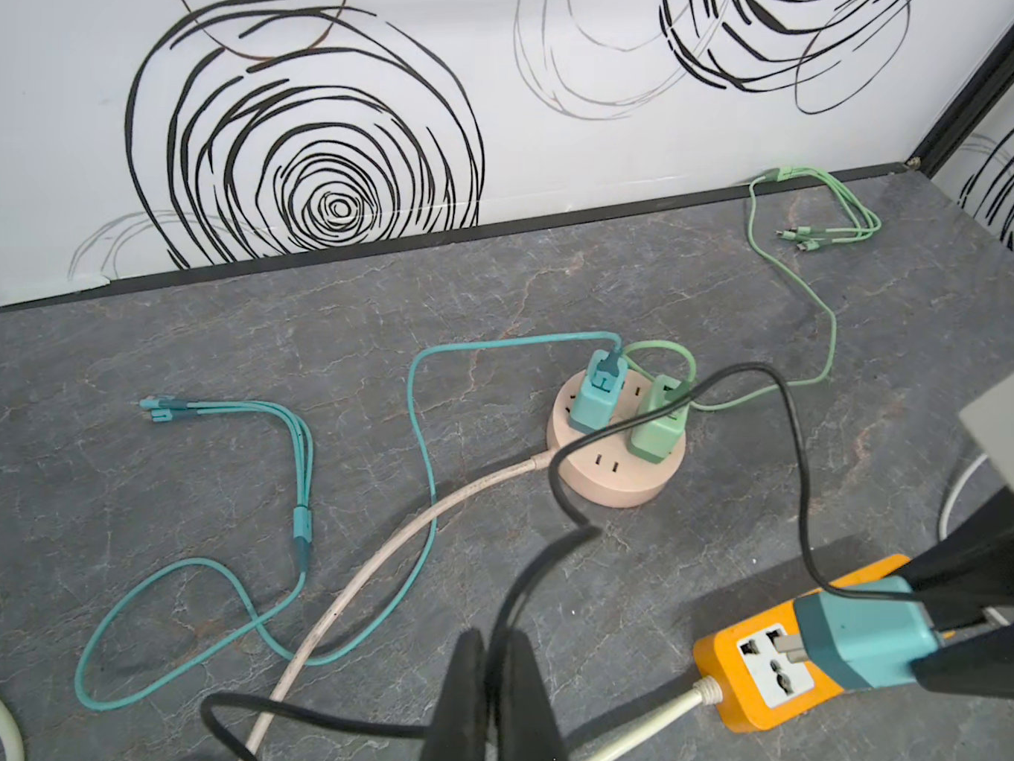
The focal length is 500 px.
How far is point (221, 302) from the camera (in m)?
0.448
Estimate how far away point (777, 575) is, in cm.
35.0
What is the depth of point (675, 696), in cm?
30.7
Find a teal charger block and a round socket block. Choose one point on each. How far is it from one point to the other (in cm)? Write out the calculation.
Teal charger block: pixel (863, 637), depth ≈ 20.0 cm
Round socket block: pixel (615, 479), depth ≈ 35.0 cm
Offset in the image plane ≈ 7.0 cm
Depth offset = 35.0 - 20.0 = 15.0 cm
Straight-line distance = √(offset in the image plane² + depth offset²) = √(7.0² + 15.0²) = 16.6 cm
